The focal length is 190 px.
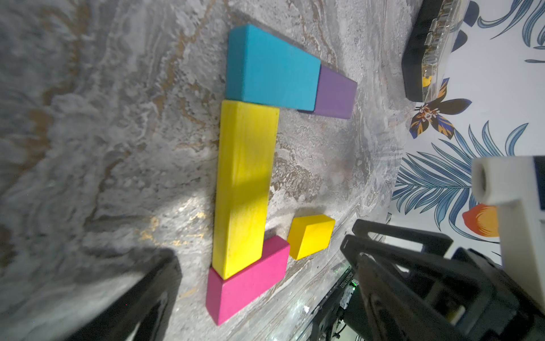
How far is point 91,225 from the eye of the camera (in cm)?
6.9

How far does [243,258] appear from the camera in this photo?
0.111 metres

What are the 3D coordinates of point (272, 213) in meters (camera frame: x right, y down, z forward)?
(0.003, 0.036, 0.144)

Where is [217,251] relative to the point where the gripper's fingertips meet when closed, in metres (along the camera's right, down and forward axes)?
(-0.028, -0.004, 0.011)

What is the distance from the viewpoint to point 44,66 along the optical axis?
53mm

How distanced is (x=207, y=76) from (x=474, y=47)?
605 mm

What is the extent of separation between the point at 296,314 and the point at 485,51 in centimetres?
59.9

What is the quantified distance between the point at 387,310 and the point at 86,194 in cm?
12.1

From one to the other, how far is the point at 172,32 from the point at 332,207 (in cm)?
21.1

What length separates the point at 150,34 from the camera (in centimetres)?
6.8

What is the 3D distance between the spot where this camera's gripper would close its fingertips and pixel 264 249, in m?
0.040

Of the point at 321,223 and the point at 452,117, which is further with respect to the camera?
the point at 452,117

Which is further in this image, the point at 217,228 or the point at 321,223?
the point at 321,223

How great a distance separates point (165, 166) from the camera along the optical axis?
0.083 metres

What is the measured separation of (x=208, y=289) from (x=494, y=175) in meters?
0.213

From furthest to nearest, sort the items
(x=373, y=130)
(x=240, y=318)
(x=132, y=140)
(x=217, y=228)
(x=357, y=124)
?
(x=373, y=130)
(x=357, y=124)
(x=240, y=318)
(x=217, y=228)
(x=132, y=140)

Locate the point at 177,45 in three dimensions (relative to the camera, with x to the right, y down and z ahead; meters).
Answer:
(-0.036, -0.043, 0.075)

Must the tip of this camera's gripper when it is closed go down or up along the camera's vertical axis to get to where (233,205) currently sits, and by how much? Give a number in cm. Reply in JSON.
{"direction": "up", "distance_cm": 3.0}

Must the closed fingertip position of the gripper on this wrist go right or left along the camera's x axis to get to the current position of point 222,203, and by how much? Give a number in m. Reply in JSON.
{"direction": "left", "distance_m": 0.024}

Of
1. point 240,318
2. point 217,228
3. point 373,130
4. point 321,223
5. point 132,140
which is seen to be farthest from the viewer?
point 373,130

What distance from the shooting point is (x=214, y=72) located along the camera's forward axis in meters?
0.088

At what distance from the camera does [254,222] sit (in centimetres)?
11.0

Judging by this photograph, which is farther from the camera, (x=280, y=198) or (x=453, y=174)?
(x=453, y=174)

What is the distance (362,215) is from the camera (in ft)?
1.081

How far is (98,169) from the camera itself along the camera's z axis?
6.7cm

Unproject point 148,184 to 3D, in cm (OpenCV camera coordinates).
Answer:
(-5.0, 0.9, 7.9)

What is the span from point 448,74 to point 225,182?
596 mm
